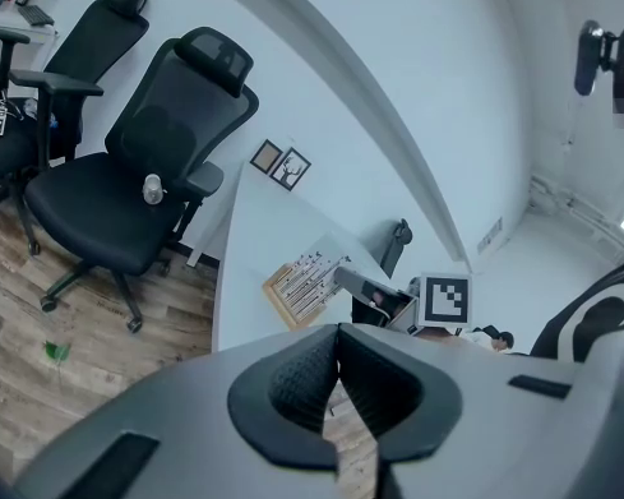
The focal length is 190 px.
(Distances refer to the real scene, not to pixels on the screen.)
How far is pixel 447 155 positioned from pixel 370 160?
0.570 meters

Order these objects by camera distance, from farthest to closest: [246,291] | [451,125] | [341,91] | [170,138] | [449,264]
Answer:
[449,264]
[451,125]
[341,91]
[170,138]
[246,291]

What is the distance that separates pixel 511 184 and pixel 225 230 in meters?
2.893

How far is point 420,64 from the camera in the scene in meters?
0.656

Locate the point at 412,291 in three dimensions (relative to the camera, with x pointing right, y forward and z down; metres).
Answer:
(0.122, 0.214, 0.054)

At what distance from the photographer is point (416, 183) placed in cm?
130.2

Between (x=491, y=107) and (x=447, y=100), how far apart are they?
58.2 cm

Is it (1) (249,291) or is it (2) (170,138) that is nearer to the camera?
(1) (249,291)

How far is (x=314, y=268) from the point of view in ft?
1.030

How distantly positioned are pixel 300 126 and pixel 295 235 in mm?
640

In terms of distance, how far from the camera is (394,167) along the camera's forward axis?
3.873 ft

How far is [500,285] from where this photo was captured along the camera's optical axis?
2063mm

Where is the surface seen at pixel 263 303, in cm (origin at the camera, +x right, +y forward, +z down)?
(-8.1, 31.7, 8.9)

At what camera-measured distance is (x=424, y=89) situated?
75.0 centimetres

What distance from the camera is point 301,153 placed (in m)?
0.983

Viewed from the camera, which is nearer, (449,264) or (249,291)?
(249,291)

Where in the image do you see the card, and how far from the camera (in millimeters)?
(300, 283), 320 millimeters

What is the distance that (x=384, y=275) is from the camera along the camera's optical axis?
1.140 meters
